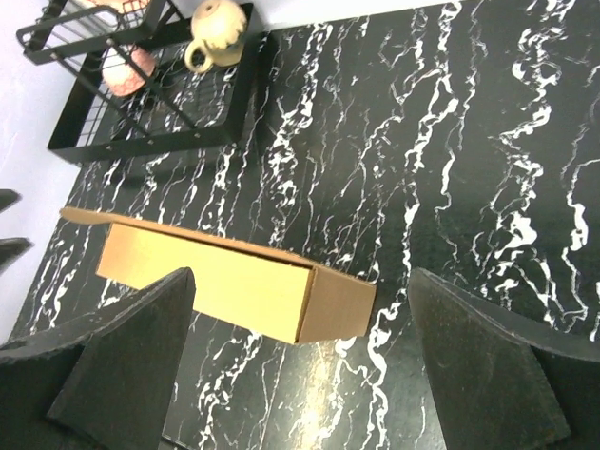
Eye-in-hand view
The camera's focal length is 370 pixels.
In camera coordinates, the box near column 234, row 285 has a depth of 32.2 cm.
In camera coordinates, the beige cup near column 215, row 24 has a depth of 63.1 cm.
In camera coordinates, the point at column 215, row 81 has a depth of 72.0 cm.
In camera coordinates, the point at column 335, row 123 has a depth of 56.8 cm.
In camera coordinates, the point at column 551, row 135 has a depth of 43.1 cm.
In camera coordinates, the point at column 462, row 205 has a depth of 44.8 cm.
